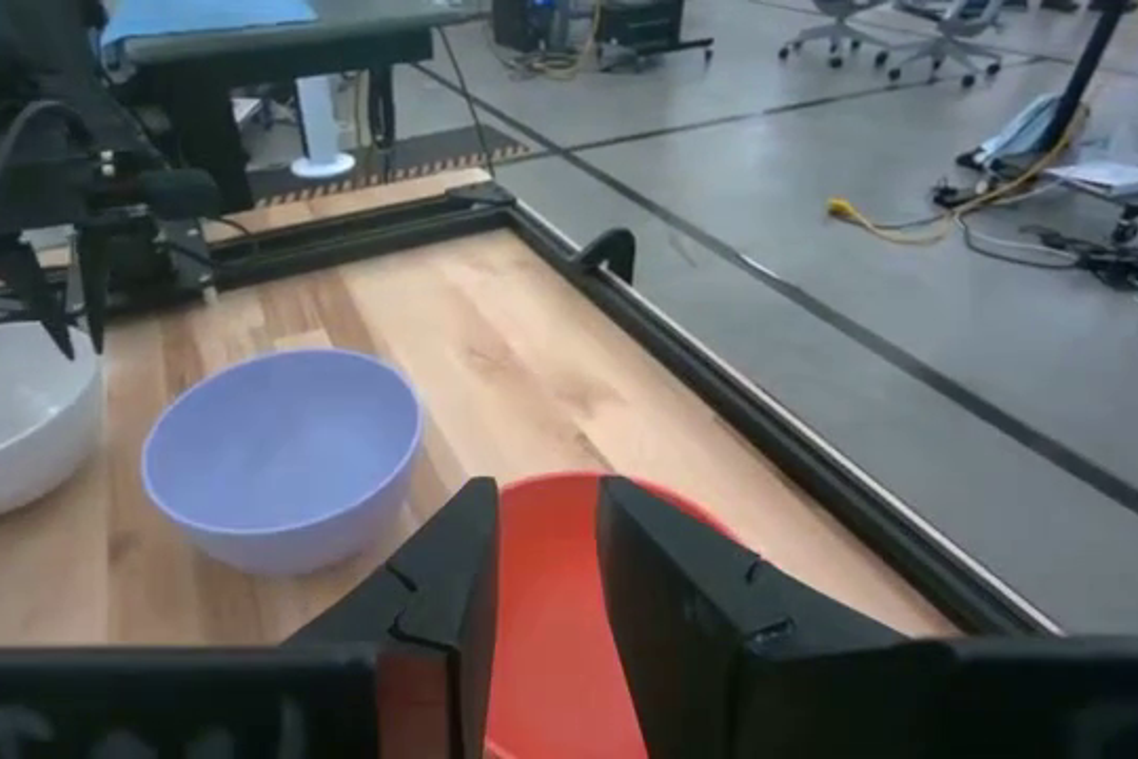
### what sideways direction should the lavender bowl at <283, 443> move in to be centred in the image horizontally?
Right.

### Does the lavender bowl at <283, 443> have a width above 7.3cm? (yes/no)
Yes.

